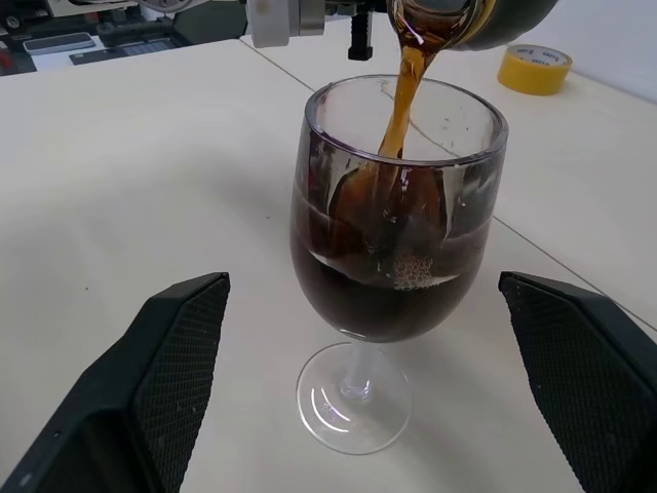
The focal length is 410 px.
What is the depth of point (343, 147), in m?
0.111
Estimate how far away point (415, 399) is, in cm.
23.2
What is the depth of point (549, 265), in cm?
31.1
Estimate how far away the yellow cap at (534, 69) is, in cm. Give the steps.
True size ≈ 8.2 cm
Edge pixels: (503, 59), (563, 79)
Size in the image = sqrt((563 - 503)^2 + (79 - 59)^2) = 63 px
Distance = focal length * true size / size in the image = 410 * 8.2 / 63 = 53.4 cm
